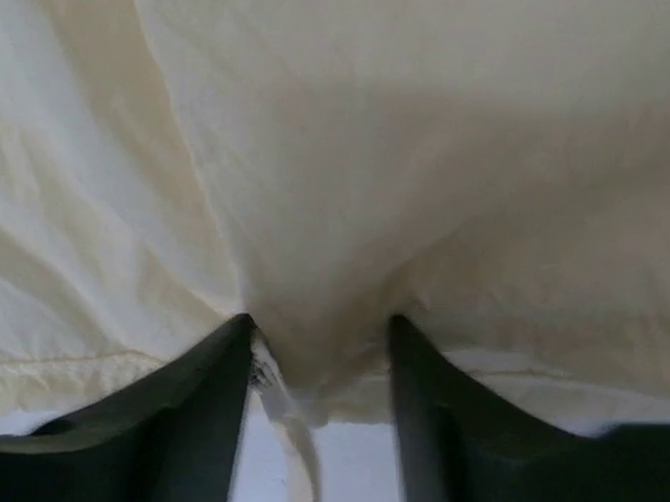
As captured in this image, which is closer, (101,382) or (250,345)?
(250,345)

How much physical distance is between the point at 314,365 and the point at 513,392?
2.14 inches

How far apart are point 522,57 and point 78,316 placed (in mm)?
148

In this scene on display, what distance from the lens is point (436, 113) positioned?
117 mm

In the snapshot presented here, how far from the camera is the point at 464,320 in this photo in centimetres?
13.8

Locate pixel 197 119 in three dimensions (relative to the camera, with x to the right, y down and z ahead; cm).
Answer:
(-3.3, -3.1, 13.1)

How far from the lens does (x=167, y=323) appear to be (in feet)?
0.54

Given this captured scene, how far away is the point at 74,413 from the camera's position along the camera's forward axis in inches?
3.29

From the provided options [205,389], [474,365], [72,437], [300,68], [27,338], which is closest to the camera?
[72,437]

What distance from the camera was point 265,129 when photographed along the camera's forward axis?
0.422ft

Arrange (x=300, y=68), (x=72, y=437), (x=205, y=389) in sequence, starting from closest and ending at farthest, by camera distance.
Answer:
(x=72, y=437), (x=205, y=389), (x=300, y=68)

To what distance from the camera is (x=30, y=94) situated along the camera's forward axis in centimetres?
14.2

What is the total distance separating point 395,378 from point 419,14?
0.07 meters

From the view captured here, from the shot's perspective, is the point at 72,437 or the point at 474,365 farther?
the point at 474,365

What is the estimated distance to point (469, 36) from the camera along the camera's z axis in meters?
0.11

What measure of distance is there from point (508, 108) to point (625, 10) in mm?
26

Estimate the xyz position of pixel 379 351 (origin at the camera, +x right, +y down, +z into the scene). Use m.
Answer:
(0.012, 0.027, 0.151)

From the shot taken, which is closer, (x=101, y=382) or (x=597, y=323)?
(x=597, y=323)

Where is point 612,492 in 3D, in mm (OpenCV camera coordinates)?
(16, 14, 31)

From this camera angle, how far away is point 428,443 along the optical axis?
0.07 meters

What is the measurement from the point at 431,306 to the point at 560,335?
0.03m

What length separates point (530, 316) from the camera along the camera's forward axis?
0.13 meters

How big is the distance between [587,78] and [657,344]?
0.07 meters
